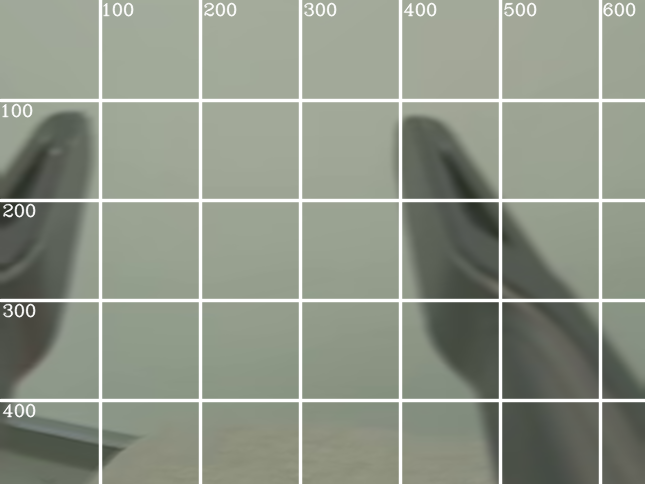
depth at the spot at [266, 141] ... 688 millimeters
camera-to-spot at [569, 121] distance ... 630 millimeters
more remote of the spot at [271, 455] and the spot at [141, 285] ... the spot at [141, 285]
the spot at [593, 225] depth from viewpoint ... 666 millimeters
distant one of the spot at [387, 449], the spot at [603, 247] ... the spot at [603, 247]
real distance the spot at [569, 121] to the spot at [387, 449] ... 316 millimeters
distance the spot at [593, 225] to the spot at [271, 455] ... 356 millimeters
